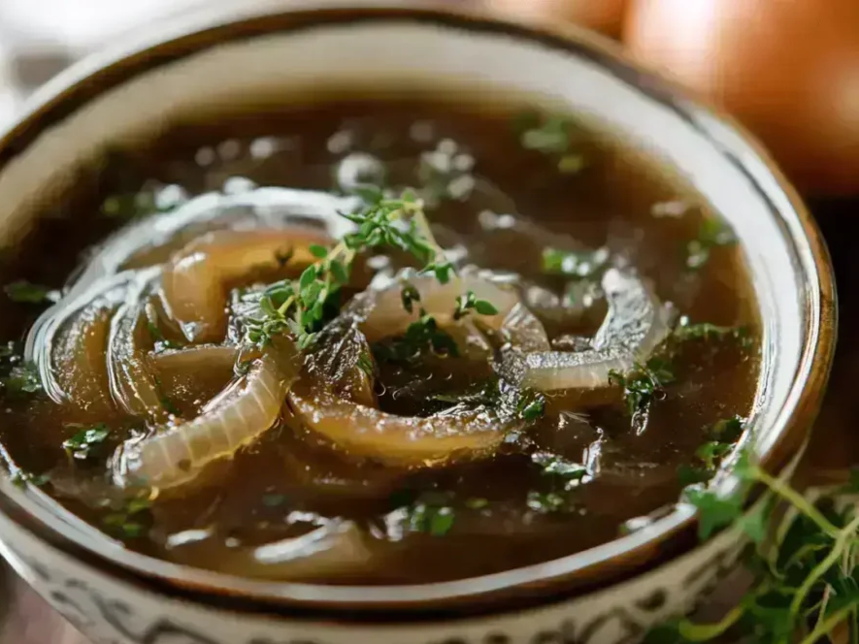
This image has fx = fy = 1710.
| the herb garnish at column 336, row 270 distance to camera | 26.1 cm. |
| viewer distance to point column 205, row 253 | 27.8 cm. |
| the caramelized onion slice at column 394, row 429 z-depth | 25.3 cm. |
